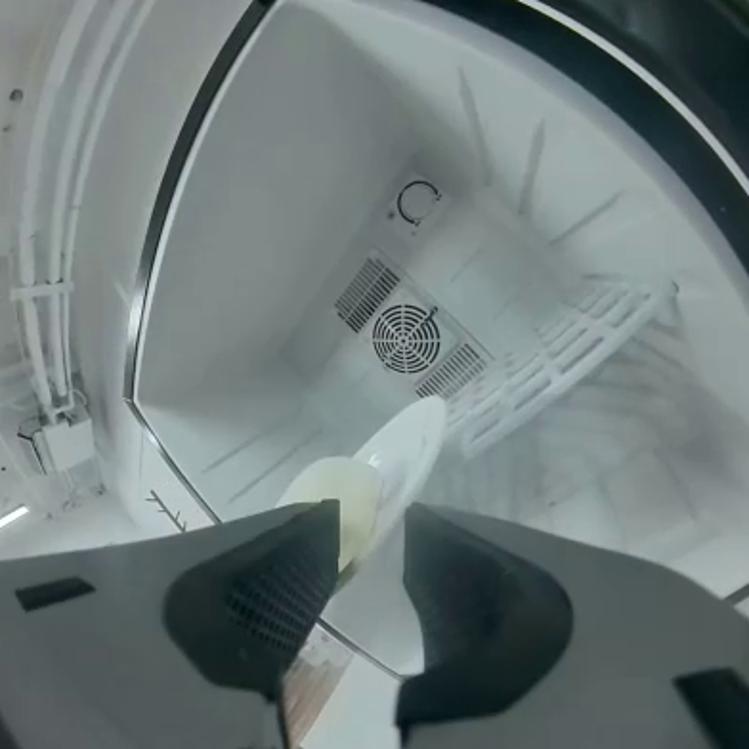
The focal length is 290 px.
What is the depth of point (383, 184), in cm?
27.5
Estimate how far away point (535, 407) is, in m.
0.133
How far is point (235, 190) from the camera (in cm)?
16.9
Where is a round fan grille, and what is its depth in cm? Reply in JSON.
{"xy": [406, 331], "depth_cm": 31.6}
